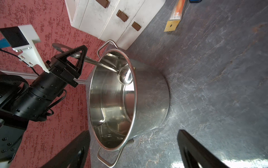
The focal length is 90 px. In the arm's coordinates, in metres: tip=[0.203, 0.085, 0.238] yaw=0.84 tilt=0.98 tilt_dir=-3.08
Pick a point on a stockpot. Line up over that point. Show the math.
Stockpot: at (152, 102)
Going straight down, the gripper lands at: (196, 113)
Error right in the image ≈ -0.063 m
Error up in the image ≈ 0.028 m
Image right, in the arm's axes = (cos(yaw), sin(yaw)) = (cos(0.84), sin(0.84)) = (0.667, 0.745)
Image up, in the arm's axes = (-sin(yaw), cos(yaw)) = (-0.745, 0.667)
Move = error right × image right + error up × image up = -0.063 × (0.667, 0.745) + 0.028 × (-0.745, 0.667) = (-0.063, -0.028) m
Goal = tip + move = (0.203, 0.085) + (-0.063, -0.028) = (0.140, 0.057) m
Length of the move = √((-0.063)² + (-0.028)²) = 0.069 m
Lined up already (within 0.02 m)? 0.069 ≥ 0.02, so no
